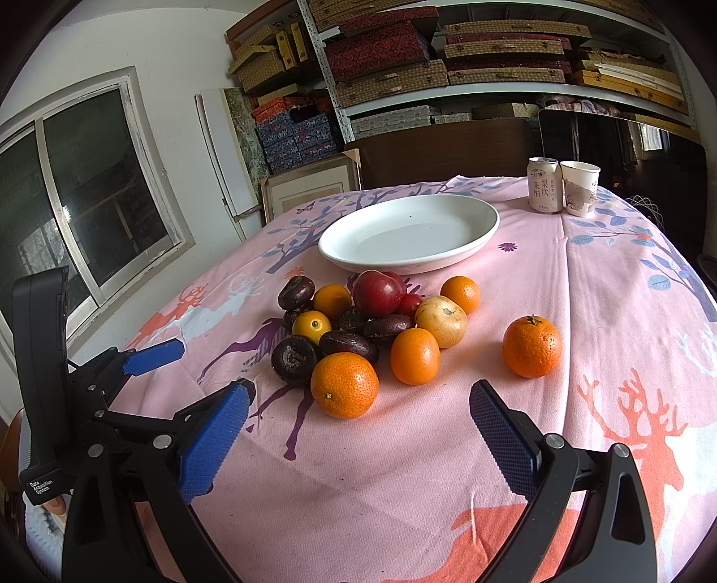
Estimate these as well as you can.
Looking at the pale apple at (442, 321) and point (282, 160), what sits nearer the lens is the pale apple at (442, 321).
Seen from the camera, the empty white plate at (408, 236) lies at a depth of 403 mm.
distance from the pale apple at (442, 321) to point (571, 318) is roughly 125 mm
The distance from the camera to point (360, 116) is 1165 mm.
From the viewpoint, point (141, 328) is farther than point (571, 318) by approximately 205 mm.
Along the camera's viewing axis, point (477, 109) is 1009 mm out.
